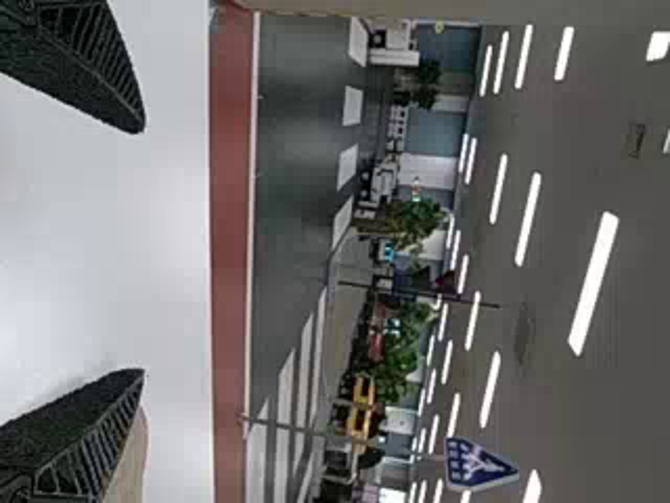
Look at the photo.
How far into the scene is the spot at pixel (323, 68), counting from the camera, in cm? 476.0
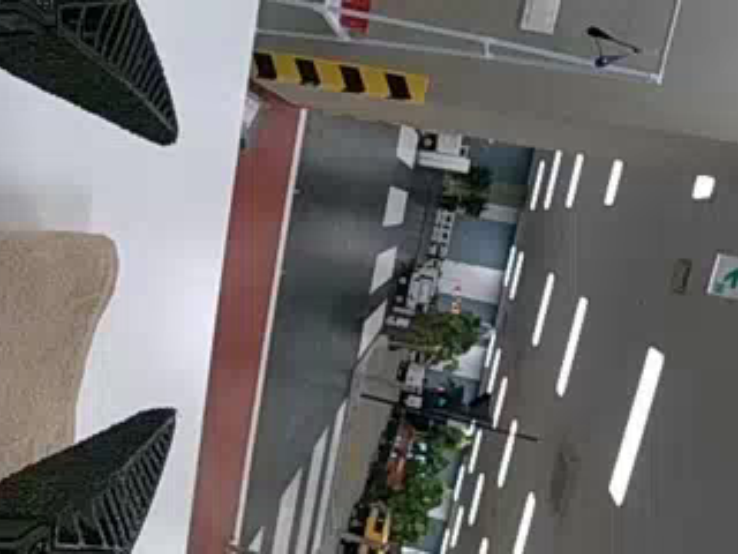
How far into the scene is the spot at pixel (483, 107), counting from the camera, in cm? 191.8
